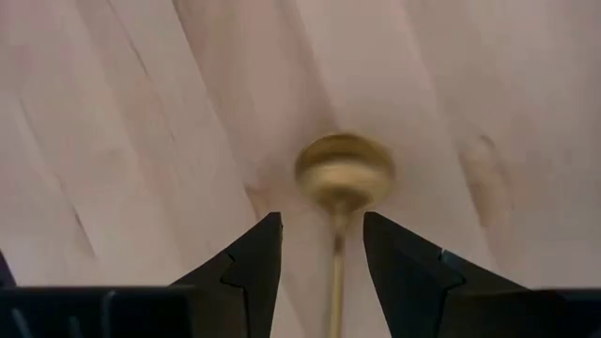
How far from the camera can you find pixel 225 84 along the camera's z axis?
14.2 cm

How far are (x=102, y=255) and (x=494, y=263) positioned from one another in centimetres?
19.6

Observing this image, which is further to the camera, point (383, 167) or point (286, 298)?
point (286, 298)

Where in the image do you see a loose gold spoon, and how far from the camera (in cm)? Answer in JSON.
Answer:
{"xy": [345, 169], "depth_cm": 12.7}

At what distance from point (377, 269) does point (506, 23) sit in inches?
4.38

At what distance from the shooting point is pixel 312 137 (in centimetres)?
13.8

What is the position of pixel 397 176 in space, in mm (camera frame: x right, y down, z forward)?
(44, 3, 135)

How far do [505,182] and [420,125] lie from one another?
0.04 m

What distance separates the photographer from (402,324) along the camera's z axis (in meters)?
0.08

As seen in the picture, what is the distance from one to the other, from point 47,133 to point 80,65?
0.04m

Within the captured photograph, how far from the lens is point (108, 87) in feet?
0.49

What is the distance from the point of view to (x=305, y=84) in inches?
5.37

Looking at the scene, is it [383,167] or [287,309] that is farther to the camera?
[287,309]

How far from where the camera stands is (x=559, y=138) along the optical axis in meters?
0.12

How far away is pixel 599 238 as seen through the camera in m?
0.13

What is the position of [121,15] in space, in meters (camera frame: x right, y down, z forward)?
(-0.085, -0.075, 0.145)

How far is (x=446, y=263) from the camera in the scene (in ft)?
0.23

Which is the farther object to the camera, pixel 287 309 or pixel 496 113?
pixel 287 309
